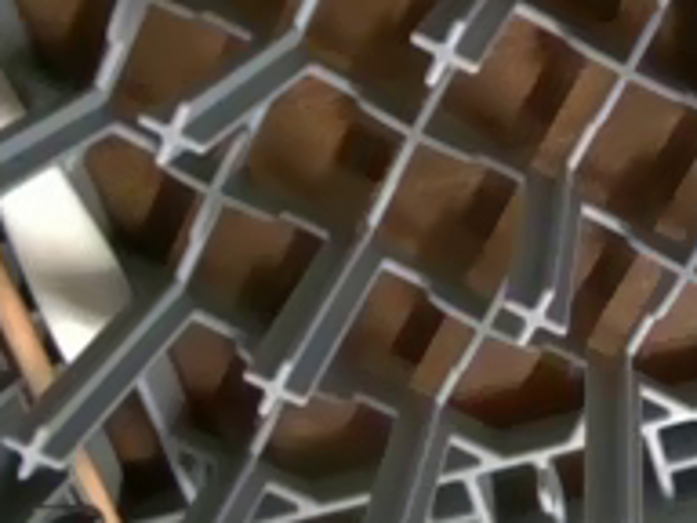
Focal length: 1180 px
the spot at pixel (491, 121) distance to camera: 0.31 m
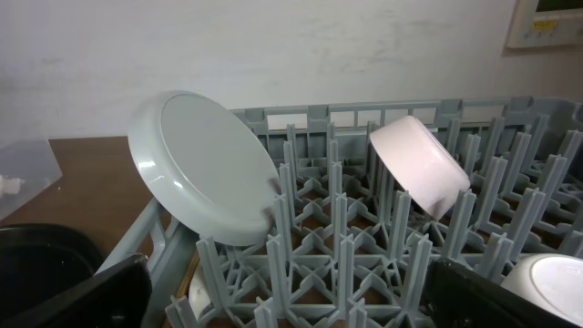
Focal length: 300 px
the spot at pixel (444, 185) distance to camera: 0.28 m
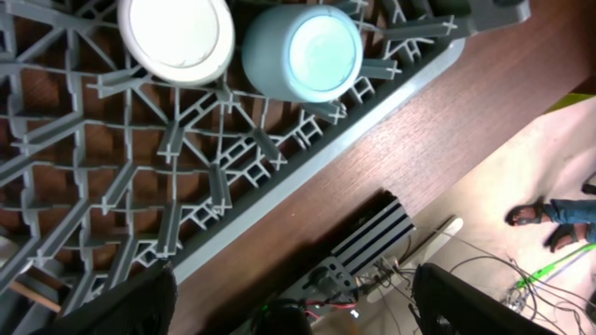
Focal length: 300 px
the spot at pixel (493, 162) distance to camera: 1.59 m
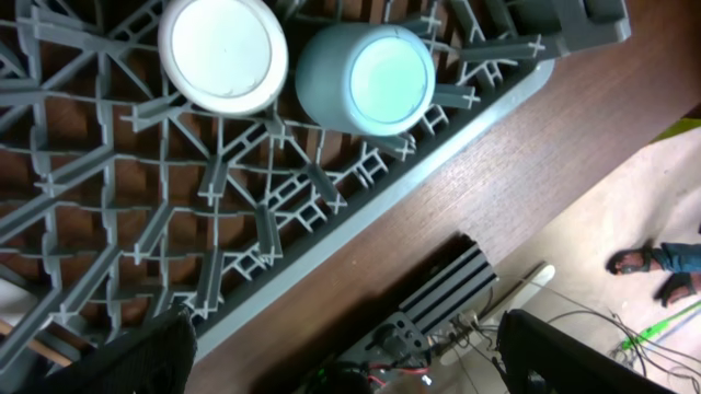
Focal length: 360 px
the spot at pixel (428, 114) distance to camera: 0.31 m
